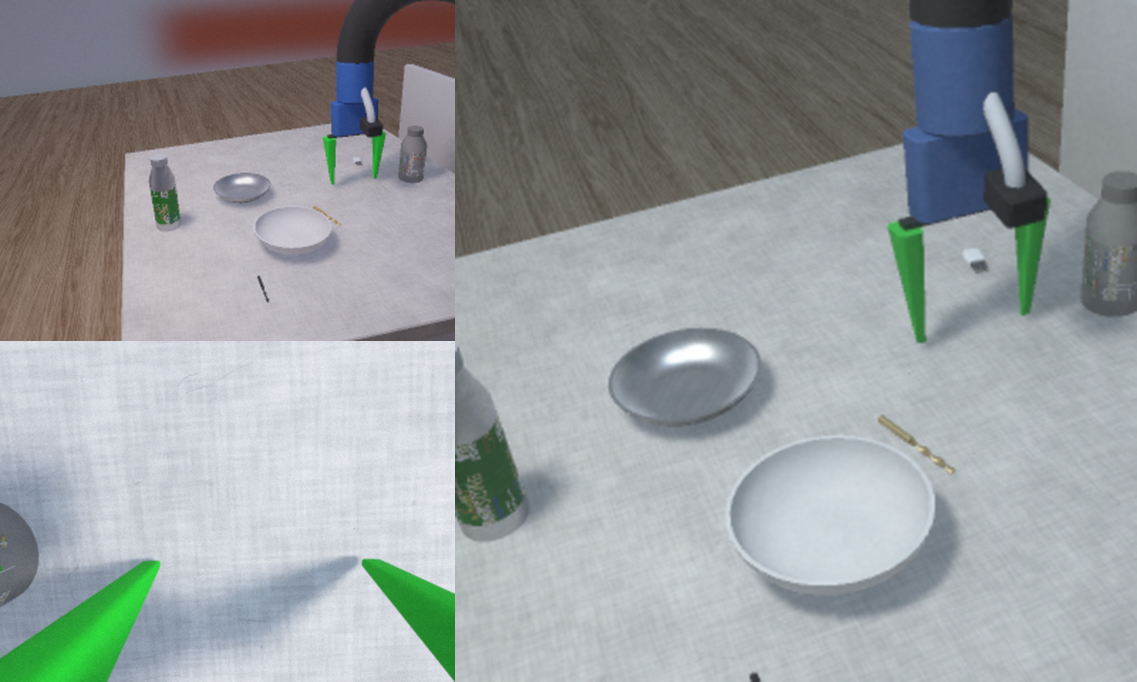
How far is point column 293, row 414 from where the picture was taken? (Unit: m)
0.121
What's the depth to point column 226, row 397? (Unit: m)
0.120
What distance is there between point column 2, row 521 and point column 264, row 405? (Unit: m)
0.116
